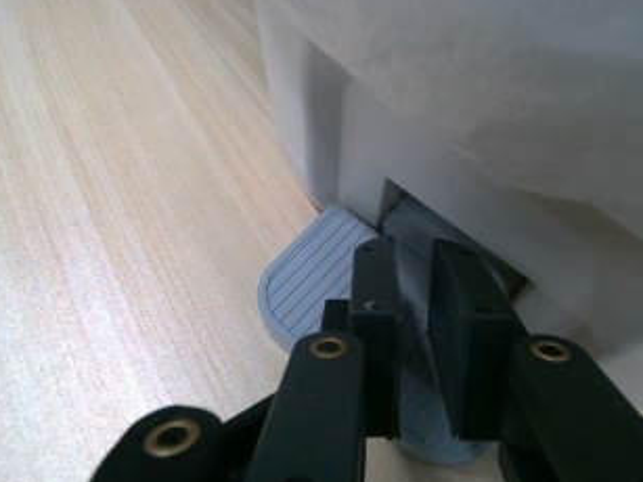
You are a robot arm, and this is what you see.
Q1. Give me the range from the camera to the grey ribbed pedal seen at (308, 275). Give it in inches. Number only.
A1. 4.6

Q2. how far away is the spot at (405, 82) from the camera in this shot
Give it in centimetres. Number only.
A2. 4.6

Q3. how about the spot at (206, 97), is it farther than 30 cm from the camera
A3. no

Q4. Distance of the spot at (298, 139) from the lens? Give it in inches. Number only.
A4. 4.3

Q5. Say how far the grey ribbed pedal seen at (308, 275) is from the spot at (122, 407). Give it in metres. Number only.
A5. 0.053

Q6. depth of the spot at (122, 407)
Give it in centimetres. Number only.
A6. 11.1

